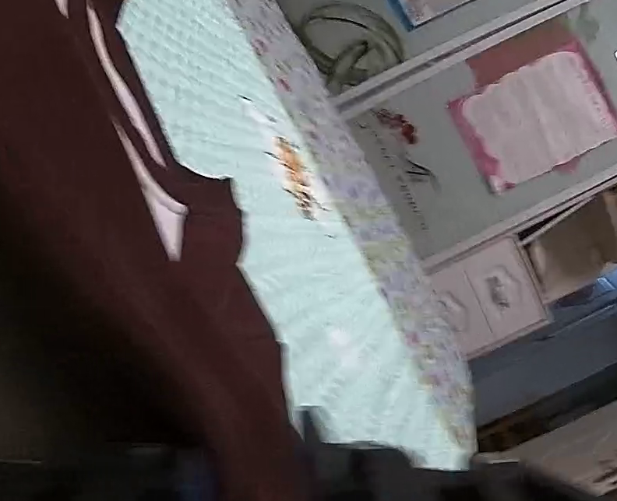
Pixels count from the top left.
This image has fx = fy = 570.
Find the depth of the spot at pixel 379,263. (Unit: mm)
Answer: Its depth is about 908 mm.
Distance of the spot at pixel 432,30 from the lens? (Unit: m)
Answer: Estimated at 2.241 m.
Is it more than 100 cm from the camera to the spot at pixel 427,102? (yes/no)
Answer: yes
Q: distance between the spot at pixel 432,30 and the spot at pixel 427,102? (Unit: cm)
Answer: Around 30.6 cm.
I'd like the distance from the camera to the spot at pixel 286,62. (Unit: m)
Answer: Maybe 1.077 m.
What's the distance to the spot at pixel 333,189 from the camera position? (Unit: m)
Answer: 0.846 m.
